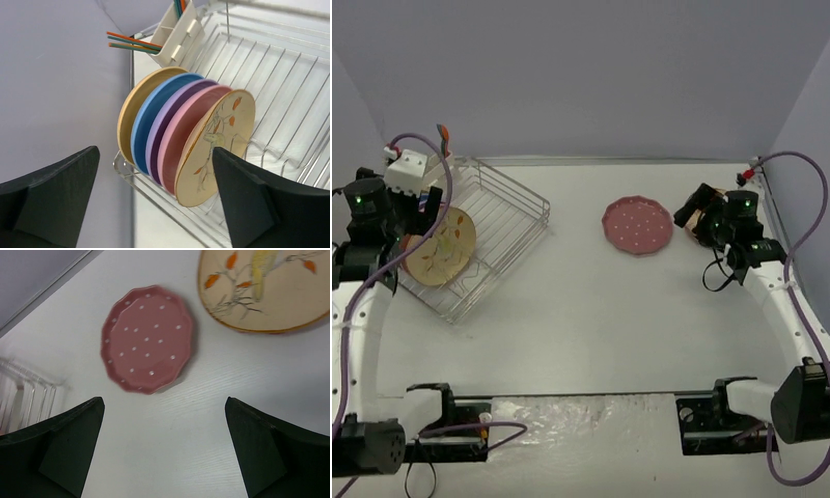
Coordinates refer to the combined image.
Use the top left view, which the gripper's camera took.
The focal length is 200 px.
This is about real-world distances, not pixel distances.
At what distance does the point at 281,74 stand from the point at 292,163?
0.592 feet

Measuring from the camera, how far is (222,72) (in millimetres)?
458

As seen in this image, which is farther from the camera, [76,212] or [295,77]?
[295,77]

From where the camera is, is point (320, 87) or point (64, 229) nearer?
point (64, 229)

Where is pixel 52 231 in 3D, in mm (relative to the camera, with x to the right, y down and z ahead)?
(-50, 47, 90)

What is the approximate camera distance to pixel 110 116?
495 mm

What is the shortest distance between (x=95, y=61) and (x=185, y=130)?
325 mm

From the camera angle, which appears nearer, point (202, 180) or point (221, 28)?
point (202, 180)

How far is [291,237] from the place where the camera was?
6.4cm

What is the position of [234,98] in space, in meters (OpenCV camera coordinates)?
(0.100, -0.040, 0.284)

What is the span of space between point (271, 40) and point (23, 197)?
0.52m

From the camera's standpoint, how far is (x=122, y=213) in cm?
47.2

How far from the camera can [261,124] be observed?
15.88 inches

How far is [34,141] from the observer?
1.021 ft

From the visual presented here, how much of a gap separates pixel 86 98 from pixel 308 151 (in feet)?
1.45

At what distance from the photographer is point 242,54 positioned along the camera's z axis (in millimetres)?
456

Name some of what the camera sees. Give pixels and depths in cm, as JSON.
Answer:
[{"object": "dish rack", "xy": [289, 77], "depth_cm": 40.4}]

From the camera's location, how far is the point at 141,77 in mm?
567
